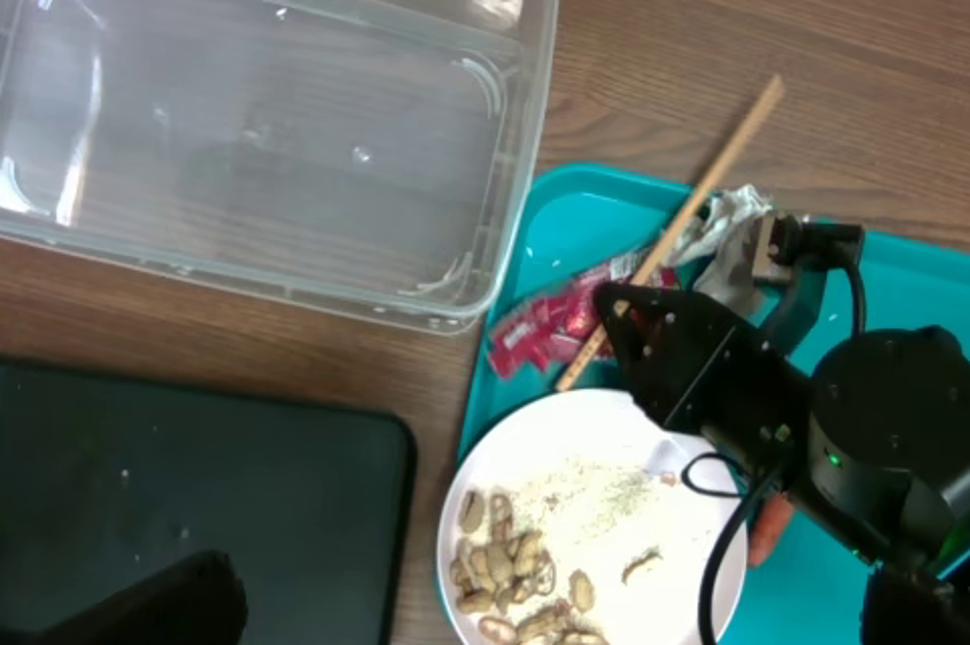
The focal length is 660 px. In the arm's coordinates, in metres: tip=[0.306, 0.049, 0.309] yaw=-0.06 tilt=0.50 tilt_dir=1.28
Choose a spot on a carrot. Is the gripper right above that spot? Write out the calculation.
Carrot: at (765, 543)
Spot straight below the gripper: (486, 426)
Gap right in the picture ≈ 0.175 m
Gap up in the picture ≈ -0.073 m
Picture right, in the arm's axes = (cos(yaw), sin(yaw)) = (cos(-0.06), sin(-0.06)) = (0.998, -0.060)
Picture up, in the arm's axes = (-sin(yaw), cos(yaw)) = (0.060, 0.998)
Move = gap right · picture right + gap up · picture up = 0.175 · (0.998, -0.060) + (-0.073) · (0.060, 0.998) = (0.170, -0.083) m
Goal = tip + move = (0.306, 0.049) + (0.170, -0.083) = (0.476, -0.034) m
Length of the move = √(0.170² + (-0.083)²) = 0.189 m
Lined up (within 0.02 m)? 0.189 ≥ 0.02, so no
